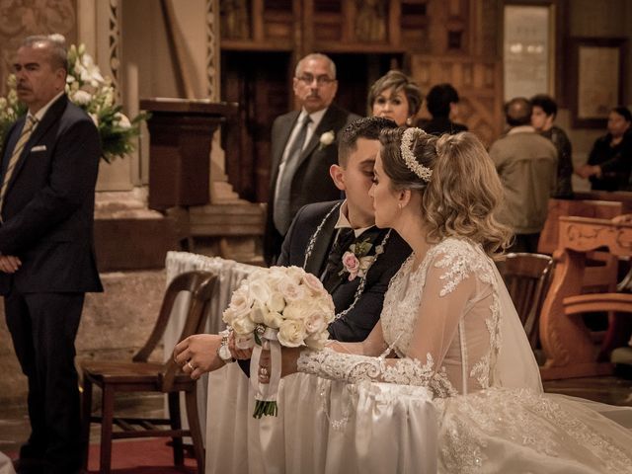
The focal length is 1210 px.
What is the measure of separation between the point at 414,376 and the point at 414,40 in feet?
30.7

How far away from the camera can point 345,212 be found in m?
3.84

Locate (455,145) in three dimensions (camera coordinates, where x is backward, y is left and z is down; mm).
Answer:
(-3049, -352, -230)

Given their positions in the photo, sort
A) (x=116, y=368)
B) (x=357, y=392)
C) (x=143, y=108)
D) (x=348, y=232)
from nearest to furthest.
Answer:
(x=357, y=392) < (x=348, y=232) < (x=116, y=368) < (x=143, y=108)

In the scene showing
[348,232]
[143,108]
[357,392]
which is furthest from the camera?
[143,108]

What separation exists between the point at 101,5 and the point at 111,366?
3.61m

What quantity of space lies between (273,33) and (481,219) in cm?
858

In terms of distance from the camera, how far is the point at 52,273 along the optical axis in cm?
486

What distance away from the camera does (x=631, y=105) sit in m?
13.1

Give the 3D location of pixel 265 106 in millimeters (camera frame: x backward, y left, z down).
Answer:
(-12031, 505, -1300)

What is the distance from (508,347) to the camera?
3.24m

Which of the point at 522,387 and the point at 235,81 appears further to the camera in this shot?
the point at 235,81

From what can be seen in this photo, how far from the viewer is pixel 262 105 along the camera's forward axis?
1203cm

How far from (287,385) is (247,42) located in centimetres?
837

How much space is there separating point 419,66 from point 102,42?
4.41 metres

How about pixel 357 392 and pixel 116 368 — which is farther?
pixel 116 368

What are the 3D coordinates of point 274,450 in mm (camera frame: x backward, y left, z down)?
(-3266, 113, 577)

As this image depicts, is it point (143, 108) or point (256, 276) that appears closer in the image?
point (256, 276)

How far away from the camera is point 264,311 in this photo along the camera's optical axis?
9.45ft

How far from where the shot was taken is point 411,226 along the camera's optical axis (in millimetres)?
3139

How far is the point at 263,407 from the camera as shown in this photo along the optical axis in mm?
2955

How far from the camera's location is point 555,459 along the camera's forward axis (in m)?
2.78

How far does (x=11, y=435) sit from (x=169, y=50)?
4545 mm
